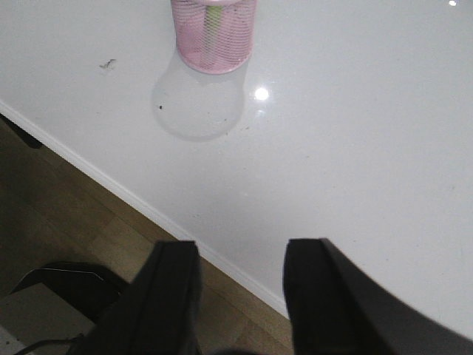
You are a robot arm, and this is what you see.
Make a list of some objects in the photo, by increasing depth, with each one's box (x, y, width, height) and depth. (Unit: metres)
green pen: [202, 6, 21, 60], 0.303 m
pink mesh cup: [171, 0, 85, 74], 0.327 m

